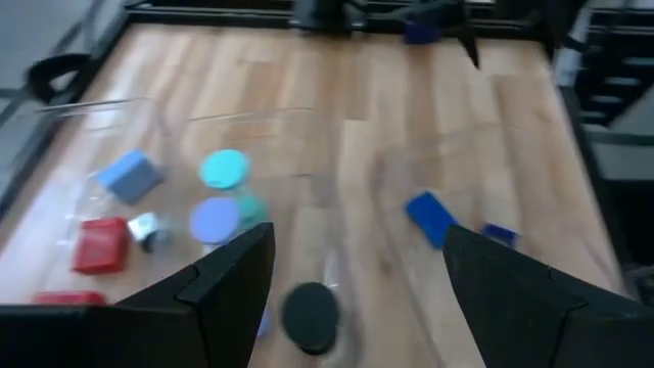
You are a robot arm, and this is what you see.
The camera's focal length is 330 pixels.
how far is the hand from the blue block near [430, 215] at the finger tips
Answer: 0.287 m
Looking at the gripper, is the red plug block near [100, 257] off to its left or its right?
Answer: Left
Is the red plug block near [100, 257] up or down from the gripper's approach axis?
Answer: Down
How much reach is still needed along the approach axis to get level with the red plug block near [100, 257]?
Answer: 0.205 m
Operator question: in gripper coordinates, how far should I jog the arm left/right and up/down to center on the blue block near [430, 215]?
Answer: 0.104 m right / 0.104 m down
